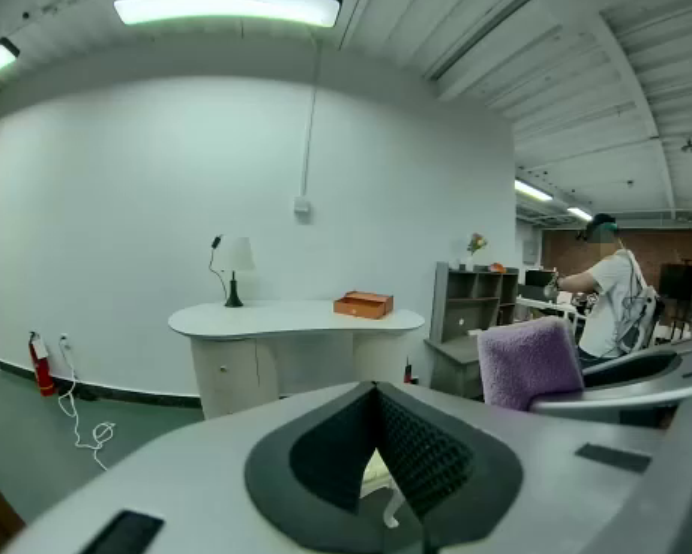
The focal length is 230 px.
| lens-to-spot at x=194, y=153 distance (metres) | 1.18 |
| more distant: the spot at x=270, y=365 or the spot at x=403, y=254 | spot at x=403, y=254 |
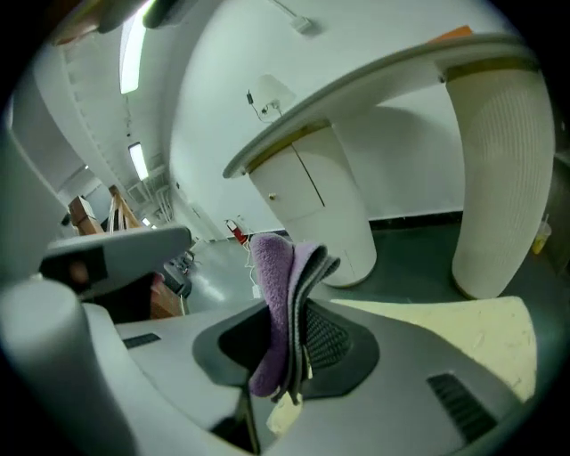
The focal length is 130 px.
| lens-to-spot at x=257, y=203 distance (metres) | 1.45 |
| more distant: the spot at x=363, y=227 or the spot at x=346, y=321 | spot at x=363, y=227 |
